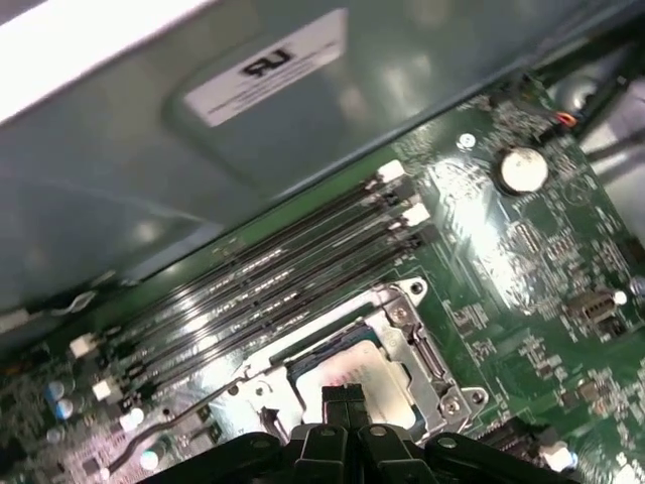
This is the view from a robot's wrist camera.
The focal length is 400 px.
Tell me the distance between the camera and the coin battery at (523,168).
~17.3 cm
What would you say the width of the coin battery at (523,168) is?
~2.2 cm
